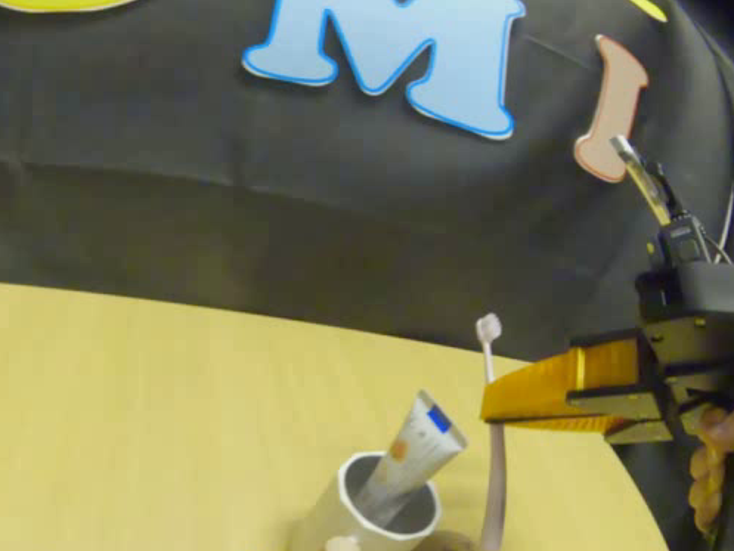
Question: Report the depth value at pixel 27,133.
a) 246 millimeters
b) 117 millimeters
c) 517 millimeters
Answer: c

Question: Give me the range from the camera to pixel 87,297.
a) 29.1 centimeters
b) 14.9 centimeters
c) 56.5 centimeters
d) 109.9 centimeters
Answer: c

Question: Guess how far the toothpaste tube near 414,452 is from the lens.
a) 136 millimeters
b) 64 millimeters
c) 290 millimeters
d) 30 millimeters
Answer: c

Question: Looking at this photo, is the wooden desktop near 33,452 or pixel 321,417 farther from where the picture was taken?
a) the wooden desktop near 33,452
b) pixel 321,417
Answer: b

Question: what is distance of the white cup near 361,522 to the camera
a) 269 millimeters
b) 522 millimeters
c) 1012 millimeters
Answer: a

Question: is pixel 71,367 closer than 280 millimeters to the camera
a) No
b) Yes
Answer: a

